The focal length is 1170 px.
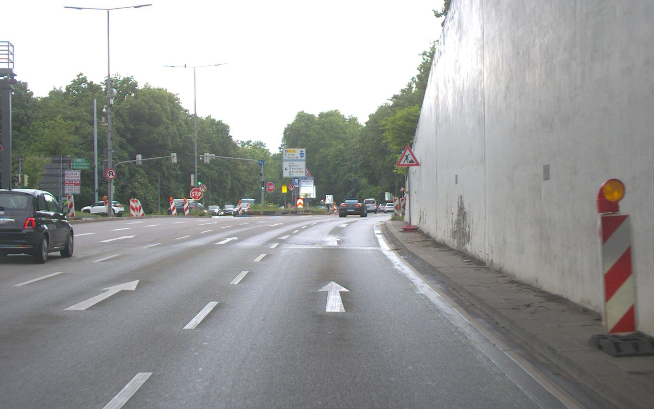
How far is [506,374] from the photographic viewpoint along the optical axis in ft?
31.5

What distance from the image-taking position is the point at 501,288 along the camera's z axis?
54.6 ft

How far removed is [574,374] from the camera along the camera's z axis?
960 centimetres

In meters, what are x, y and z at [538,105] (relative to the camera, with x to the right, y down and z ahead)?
(3.11, -1.38, 17.02)

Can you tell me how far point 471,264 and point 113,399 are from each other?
13.7 meters

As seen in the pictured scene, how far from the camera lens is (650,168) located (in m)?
11.1

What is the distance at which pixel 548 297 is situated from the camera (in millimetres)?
15046

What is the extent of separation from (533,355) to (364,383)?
7.23ft

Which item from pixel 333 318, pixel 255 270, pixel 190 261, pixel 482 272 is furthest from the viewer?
pixel 190 261

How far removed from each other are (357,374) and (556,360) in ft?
6.22

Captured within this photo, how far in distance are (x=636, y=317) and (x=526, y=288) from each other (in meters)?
6.42

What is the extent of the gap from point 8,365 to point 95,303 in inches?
195

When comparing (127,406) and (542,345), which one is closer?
(127,406)

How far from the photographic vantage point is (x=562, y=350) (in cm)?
1020

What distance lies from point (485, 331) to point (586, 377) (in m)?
3.37

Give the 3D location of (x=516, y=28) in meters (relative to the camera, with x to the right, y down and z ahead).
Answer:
(3.14, -2.78, 19.07)

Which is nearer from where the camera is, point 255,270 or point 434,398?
point 434,398

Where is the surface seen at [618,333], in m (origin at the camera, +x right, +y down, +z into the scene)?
(2.52, 1.13, 10.02)

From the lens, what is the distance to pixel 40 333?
11.5m

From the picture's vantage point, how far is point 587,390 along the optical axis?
893 cm

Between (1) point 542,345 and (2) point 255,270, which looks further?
(2) point 255,270

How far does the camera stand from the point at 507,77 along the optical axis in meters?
20.1

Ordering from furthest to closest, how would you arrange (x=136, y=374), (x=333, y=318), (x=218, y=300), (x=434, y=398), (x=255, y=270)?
(x=255, y=270) > (x=218, y=300) > (x=333, y=318) > (x=136, y=374) > (x=434, y=398)
